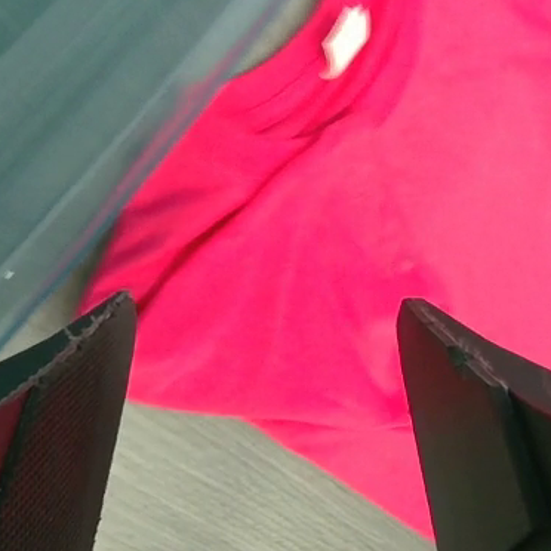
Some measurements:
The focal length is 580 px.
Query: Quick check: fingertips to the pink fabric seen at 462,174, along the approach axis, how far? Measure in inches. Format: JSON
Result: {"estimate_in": 7.1}
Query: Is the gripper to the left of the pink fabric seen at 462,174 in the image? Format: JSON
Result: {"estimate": true}
